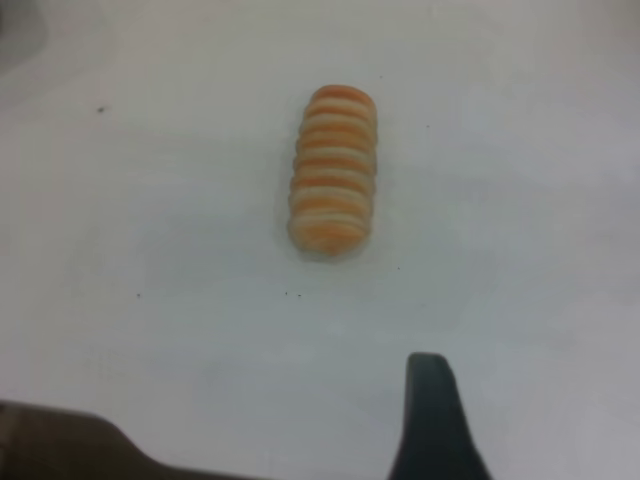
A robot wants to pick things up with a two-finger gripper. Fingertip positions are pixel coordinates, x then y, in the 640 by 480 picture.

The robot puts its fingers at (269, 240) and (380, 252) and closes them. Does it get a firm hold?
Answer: No

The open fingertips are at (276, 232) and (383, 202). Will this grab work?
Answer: Yes

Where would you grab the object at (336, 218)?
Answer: [[281, 167], [386, 180]]

